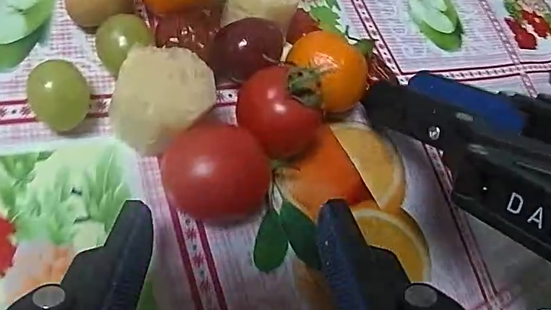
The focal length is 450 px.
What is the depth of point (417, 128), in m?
0.156
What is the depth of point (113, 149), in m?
0.154
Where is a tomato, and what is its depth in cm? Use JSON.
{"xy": [214, 172], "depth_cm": 13.3}
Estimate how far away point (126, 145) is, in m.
0.157
